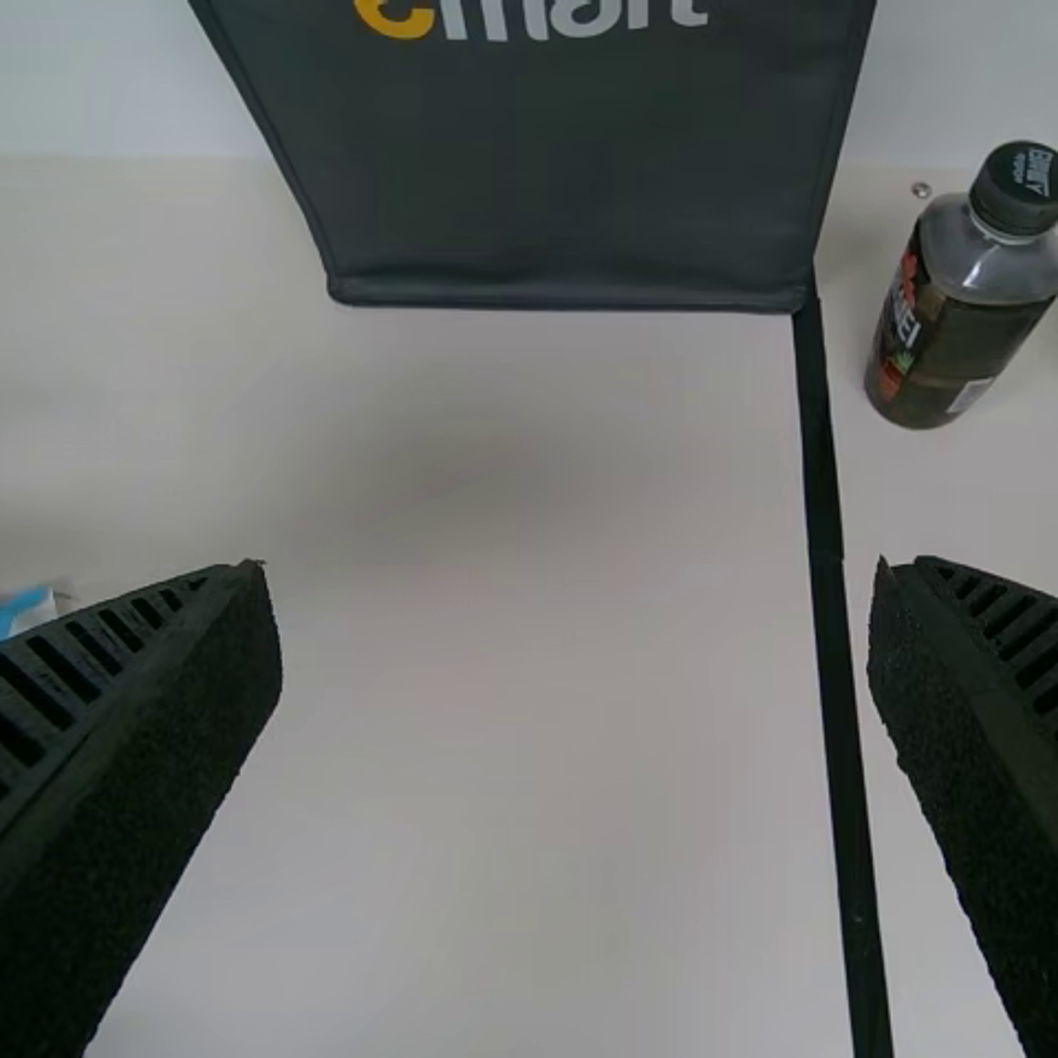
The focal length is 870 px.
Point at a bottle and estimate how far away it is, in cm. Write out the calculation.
Position in the image: (979, 265)
Opposite edges: (902, 257), (1043, 314)
Span in pixels = √((1043 - 902)² + (314 - 257)²) = 152 px
True span ≈ 7.2 cm
Depth = focal length · true span / span in pixels = 870 · 7.2 / 152 = 41.2 cm
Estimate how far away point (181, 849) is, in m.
0.088
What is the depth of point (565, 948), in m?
0.393
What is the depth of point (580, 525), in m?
0.481
